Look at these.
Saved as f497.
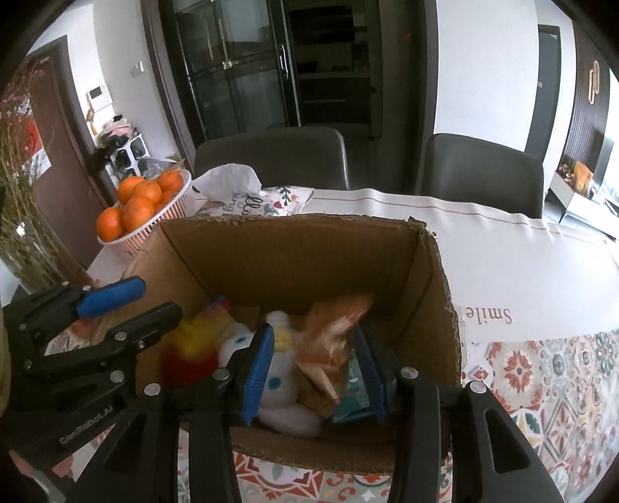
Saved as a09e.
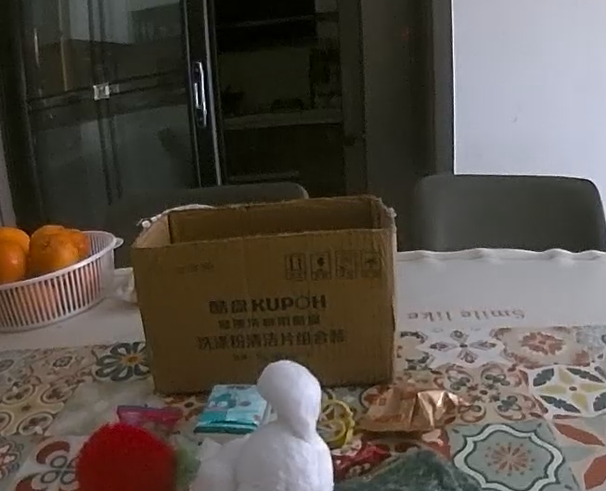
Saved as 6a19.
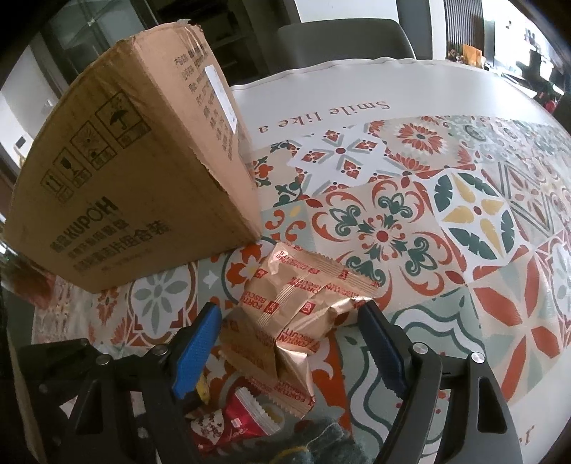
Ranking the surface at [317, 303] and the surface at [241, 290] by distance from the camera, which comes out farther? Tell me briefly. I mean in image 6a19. The surface at [241, 290] is the more distant one.
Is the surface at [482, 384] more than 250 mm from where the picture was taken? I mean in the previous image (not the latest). Yes
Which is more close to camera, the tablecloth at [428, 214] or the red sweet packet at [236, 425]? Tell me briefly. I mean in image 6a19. The red sweet packet is nearer the lens.
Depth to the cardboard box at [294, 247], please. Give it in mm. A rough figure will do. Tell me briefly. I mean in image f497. Its depth is about 186 mm.
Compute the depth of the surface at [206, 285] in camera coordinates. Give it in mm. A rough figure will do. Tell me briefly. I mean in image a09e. Roughly 495 mm.
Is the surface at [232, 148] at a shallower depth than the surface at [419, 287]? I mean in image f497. No
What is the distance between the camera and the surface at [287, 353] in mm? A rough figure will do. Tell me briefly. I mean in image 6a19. Estimated at 88 mm.
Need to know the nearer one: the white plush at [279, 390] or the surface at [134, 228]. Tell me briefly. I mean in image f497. The white plush at [279, 390], I think.
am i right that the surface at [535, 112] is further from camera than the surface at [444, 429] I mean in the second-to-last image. Yes
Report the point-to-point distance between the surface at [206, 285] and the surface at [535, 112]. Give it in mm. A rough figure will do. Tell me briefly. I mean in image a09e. About 1453 mm.
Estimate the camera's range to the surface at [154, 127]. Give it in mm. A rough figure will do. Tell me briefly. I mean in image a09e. Roughly 1832 mm.
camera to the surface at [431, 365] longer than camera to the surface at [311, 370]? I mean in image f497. No
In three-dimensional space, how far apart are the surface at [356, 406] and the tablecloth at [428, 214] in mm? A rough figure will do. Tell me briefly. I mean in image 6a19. About 136 mm.
